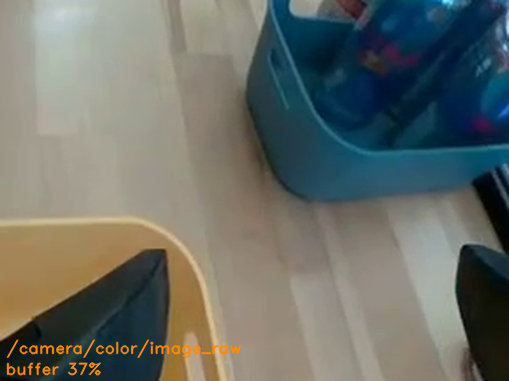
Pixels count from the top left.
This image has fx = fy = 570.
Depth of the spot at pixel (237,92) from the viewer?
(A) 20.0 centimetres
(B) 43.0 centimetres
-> B
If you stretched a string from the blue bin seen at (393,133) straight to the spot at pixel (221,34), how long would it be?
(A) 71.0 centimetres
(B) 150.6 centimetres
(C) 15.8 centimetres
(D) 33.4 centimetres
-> C
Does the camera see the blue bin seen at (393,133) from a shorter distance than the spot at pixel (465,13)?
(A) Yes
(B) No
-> B
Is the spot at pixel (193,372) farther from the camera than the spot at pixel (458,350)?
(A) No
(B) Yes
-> A
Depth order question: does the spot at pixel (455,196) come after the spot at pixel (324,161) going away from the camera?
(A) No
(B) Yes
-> B
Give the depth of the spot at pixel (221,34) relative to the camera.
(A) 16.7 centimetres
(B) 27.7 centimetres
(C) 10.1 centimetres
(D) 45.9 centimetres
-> D
